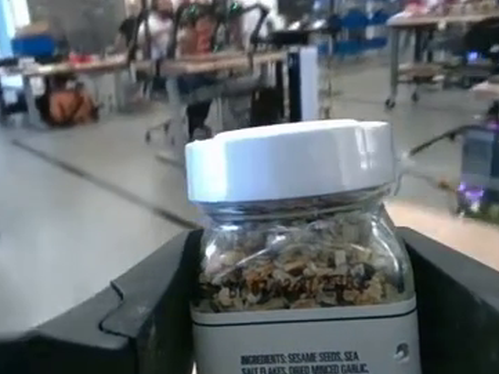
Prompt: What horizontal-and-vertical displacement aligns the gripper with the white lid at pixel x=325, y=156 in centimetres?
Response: Right: 0.3 centimeters / up: 3.0 centimeters

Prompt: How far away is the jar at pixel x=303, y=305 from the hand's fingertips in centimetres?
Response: 2.9 centimeters

